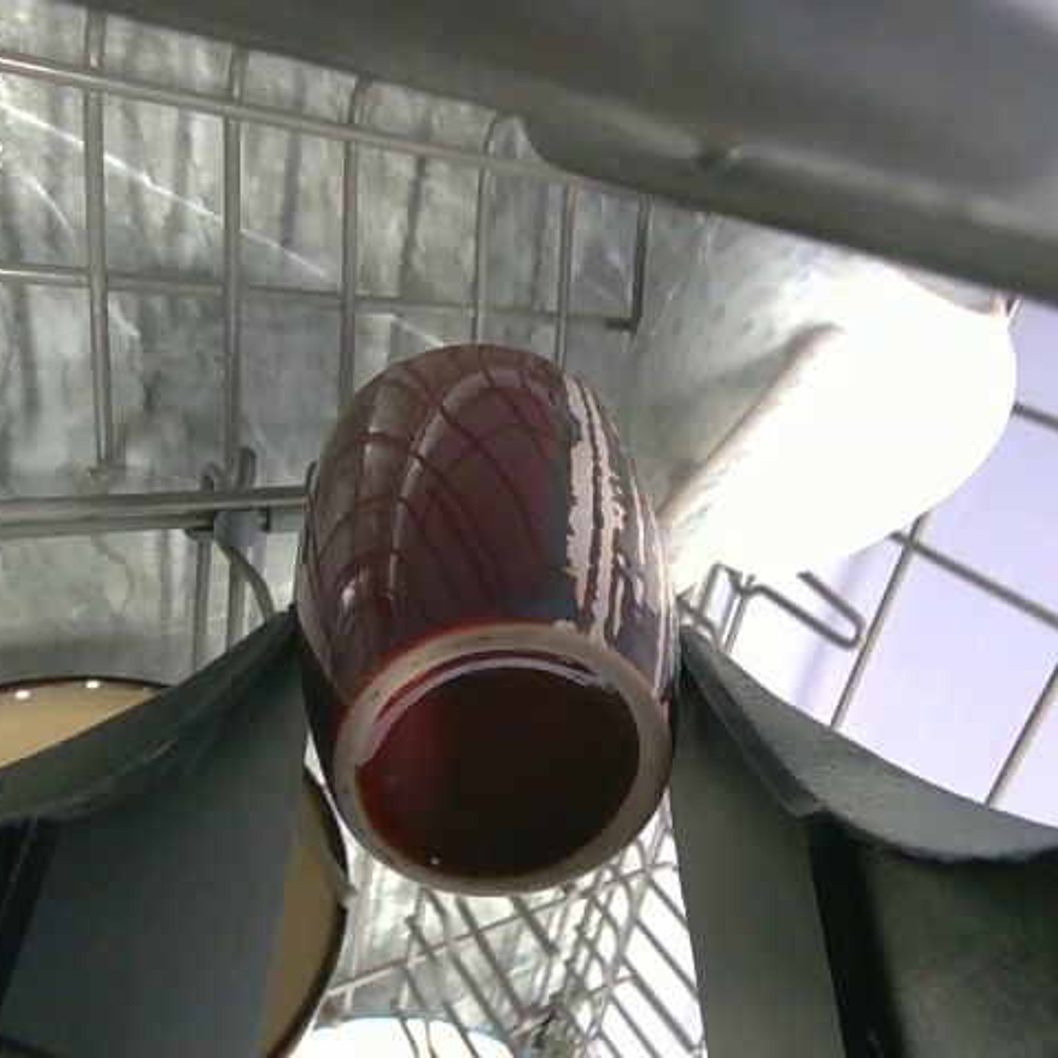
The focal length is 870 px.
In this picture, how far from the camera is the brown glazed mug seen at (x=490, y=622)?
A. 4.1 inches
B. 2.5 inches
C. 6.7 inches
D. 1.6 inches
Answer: A
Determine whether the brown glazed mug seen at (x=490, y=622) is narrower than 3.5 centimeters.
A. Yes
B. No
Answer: B
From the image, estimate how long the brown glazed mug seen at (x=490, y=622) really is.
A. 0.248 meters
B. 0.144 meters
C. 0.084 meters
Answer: C
